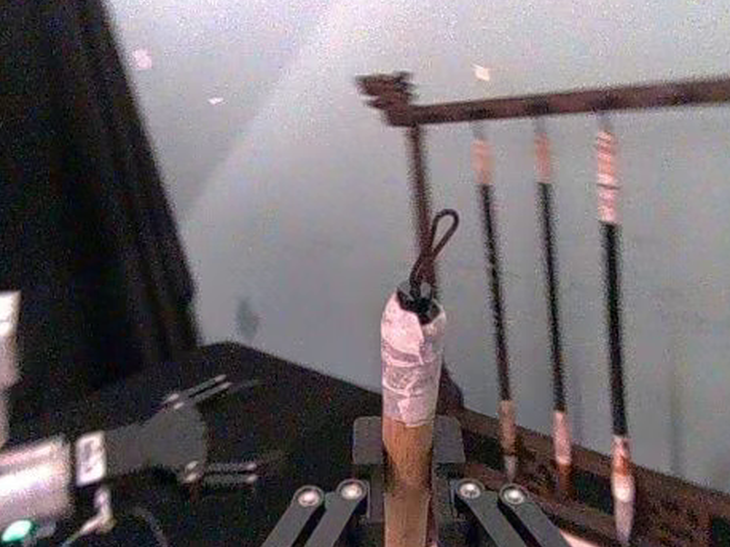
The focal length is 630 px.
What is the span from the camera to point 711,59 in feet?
1.318

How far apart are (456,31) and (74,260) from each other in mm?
736

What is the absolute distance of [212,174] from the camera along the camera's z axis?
91.2 cm

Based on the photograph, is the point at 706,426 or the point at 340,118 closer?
the point at 706,426

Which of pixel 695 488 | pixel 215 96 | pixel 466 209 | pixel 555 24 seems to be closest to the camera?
pixel 695 488

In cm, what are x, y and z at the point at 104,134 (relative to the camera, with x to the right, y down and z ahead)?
(-41.0, -21.9, 98.1)

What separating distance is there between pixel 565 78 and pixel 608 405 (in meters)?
0.284

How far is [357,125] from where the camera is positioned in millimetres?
663

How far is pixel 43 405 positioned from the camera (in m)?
0.989

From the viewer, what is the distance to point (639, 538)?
411 millimetres

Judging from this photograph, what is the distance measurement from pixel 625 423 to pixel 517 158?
0.802 feet

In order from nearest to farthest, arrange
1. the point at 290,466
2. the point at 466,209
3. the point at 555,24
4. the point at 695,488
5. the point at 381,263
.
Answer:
1. the point at 695,488
2. the point at 555,24
3. the point at 466,209
4. the point at 290,466
5. the point at 381,263

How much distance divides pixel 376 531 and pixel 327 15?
601mm

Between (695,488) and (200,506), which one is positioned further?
(200,506)

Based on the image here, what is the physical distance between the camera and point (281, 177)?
0.792m

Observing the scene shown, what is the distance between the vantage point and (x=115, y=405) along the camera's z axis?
2.909 ft

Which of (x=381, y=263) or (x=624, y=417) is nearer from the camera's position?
(x=624, y=417)

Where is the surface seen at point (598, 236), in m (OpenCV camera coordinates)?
(0.190, -0.030, 0.505)

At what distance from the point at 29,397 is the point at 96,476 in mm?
611

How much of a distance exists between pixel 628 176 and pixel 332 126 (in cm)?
33.8

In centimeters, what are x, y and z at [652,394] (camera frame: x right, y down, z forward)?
(23.8, 10.0, 51.8)

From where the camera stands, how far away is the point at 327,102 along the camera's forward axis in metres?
0.685

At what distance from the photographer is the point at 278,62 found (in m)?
0.723
